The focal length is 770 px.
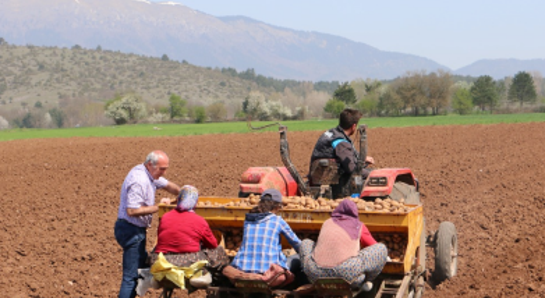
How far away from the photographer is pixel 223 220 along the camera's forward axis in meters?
7.45

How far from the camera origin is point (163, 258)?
662 cm

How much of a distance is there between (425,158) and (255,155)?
18.6ft

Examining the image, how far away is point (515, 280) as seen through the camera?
7.97 metres

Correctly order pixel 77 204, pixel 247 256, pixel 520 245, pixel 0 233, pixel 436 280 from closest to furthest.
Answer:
pixel 247 256, pixel 436 280, pixel 520 245, pixel 0 233, pixel 77 204

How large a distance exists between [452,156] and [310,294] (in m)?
16.5

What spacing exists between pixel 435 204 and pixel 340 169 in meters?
6.00

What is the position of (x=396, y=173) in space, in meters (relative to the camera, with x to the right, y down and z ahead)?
(1.36, 0.27, 8.35)

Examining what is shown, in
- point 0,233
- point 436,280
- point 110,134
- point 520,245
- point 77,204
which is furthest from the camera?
point 110,134

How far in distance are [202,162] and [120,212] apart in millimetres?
15504

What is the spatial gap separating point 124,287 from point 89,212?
7.06 meters

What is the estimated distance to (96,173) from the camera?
67.6ft

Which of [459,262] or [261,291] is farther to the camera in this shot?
[459,262]

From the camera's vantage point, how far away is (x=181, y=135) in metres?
41.5

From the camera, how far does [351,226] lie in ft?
21.2

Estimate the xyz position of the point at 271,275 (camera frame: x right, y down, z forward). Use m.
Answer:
(-0.01, 1.05, 6.43)

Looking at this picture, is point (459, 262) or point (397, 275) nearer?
point (397, 275)

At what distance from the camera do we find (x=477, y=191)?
14.8 meters

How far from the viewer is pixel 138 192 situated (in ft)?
23.6

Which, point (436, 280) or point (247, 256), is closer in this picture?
point (247, 256)

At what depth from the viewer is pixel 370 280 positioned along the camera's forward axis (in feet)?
21.4

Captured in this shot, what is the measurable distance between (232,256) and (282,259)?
1.01 m

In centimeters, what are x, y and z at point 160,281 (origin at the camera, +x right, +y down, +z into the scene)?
(-94, 113, 669)
